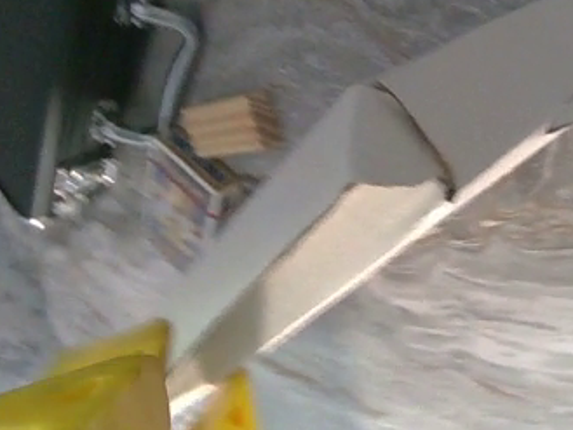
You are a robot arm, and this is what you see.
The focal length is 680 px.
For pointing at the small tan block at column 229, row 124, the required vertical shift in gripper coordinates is down.
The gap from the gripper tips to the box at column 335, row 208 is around 0.040 m.
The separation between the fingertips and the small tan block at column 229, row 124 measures 0.279 m.
